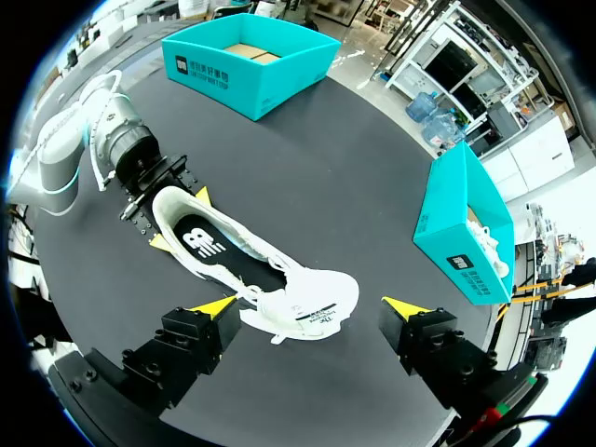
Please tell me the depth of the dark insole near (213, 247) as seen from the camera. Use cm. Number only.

23.9

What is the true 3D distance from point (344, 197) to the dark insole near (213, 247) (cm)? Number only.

24.1

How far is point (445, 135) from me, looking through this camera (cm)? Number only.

163.5

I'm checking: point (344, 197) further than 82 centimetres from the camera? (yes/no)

no

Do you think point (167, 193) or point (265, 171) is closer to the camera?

point (167, 193)

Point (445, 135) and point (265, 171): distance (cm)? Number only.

227.5

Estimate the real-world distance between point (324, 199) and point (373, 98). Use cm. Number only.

211.7

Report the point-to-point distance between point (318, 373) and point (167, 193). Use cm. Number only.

34.1

